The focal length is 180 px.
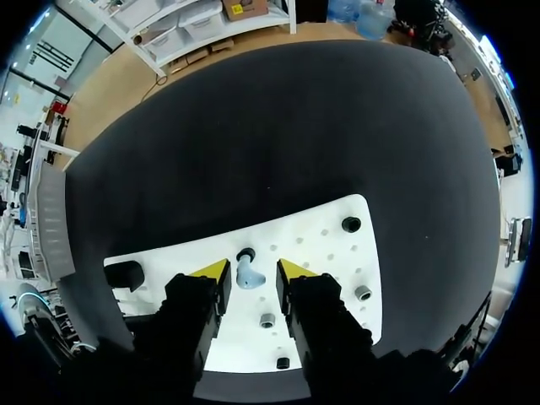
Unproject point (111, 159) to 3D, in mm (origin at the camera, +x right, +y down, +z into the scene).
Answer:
(-197, -49, 174)

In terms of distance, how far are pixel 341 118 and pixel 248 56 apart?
12.3 cm

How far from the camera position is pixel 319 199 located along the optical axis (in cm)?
13.4

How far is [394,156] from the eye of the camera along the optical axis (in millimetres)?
125

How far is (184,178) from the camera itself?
6.01 inches

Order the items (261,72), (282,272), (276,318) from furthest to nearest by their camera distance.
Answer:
(261,72), (276,318), (282,272)

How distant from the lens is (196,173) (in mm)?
151

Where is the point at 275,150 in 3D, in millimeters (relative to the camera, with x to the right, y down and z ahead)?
(13, -38, 142)

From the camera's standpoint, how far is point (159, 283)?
14.0 centimetres

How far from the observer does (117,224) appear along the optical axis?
16.4 cm

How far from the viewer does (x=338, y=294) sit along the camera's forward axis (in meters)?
0.07

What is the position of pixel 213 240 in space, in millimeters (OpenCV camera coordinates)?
(-37, 34, 136)

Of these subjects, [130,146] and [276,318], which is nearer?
[276,318]

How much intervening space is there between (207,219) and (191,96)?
5.15 inches

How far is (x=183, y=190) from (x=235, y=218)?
0.06m

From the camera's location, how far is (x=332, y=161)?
134 mm

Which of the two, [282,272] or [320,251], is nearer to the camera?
[282,272]

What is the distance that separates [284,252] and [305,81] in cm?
15.6

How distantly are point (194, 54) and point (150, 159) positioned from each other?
4.790ft

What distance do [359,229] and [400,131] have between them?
0.367ft

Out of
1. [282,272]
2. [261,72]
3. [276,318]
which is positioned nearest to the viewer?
[282,272]

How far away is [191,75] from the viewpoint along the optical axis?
16.5 cm
